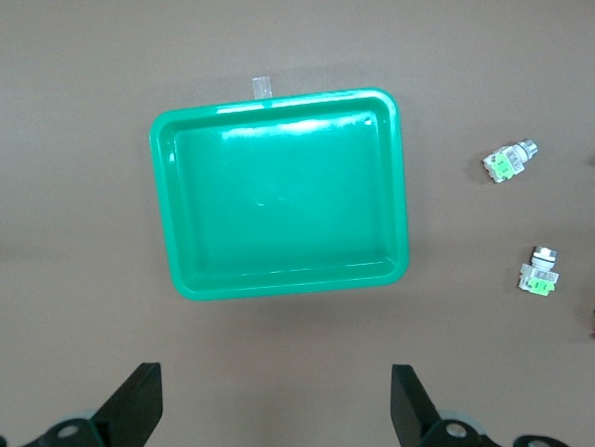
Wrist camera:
Need depth of the surface at <524, 438> from the camera. (in millimeters)
100 mm
What's the z-distance of the surface at <160, 178> from the camera? (in millimeters)
527 mm
How far from the surface at <248, 72> is the surface at <341, 224>? (in millimeters)
247 mm
camera to the surface at <195, 382> distance pls
(in millimeters)
624 mm
From where this photo was taken, how far away is the surface at <341, 224>? (in millimeters)
564 mm
How far into the scene is the surface at <235, 205>, counting from the camera? (in millimeters)
565 mm
